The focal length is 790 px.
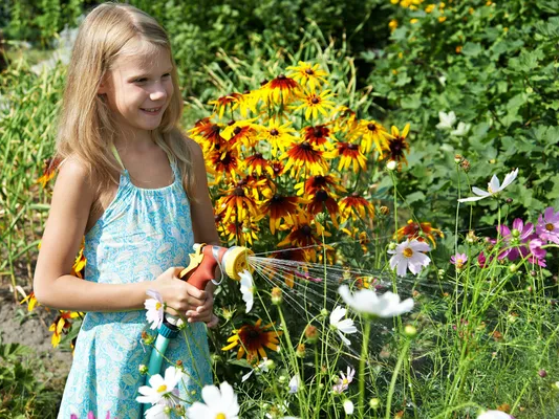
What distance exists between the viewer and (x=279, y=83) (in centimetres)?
231

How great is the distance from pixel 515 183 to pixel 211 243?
52.9 inches

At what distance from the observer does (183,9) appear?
5.55 meters

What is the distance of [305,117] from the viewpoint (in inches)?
95.3

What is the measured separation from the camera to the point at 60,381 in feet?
8.47

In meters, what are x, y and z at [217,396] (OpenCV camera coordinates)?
(-0.09, 0.27, 1.14)

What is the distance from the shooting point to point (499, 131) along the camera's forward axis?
2.92m

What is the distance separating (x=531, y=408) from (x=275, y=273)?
81 centimetres

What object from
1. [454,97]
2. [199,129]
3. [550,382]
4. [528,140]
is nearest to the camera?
[550,382]

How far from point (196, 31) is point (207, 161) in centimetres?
328

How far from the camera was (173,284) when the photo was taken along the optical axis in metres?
1.62

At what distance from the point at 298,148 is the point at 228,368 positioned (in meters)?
0.64

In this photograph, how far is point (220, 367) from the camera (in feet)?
7.19

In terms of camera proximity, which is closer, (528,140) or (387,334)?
(387,334)

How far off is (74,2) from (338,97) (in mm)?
4082

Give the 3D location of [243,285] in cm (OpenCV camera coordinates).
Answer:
(-6, 13, 136)

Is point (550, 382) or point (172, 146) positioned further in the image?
point (172, 146)

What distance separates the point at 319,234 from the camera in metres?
2.14

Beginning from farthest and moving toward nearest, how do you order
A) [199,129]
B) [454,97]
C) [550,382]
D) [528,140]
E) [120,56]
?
[454,97] > [528,140] > [199,129] > [120,56] > [550,382]

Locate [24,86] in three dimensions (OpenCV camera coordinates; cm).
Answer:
(-144, -70, 445)

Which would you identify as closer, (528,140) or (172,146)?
(172,146)

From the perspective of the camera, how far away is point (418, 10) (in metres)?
4.36

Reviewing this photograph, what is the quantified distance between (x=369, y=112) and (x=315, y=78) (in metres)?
2.71
